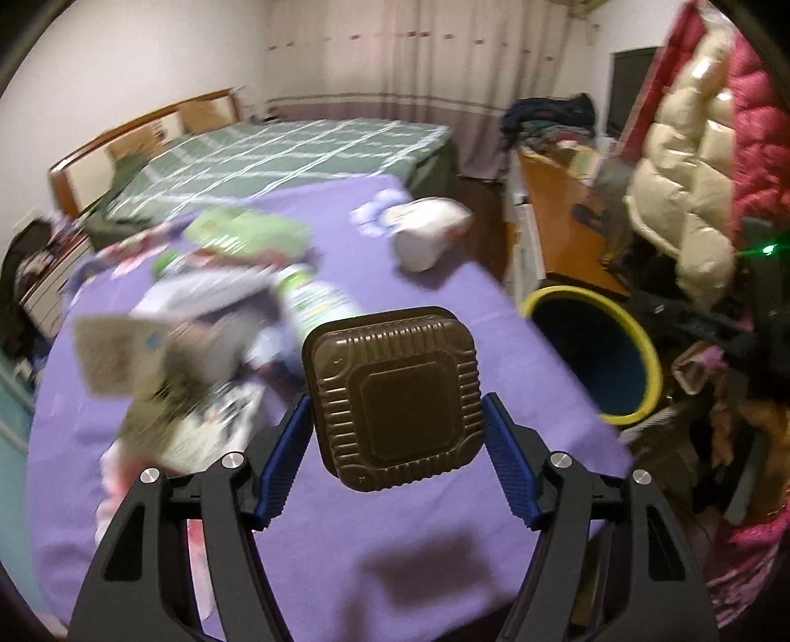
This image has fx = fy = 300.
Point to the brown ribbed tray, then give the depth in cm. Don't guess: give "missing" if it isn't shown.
x=392, y=400, 9.7 centimeters

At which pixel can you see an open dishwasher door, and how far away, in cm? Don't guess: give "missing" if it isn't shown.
missing

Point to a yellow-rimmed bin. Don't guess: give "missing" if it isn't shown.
x=595, y=360

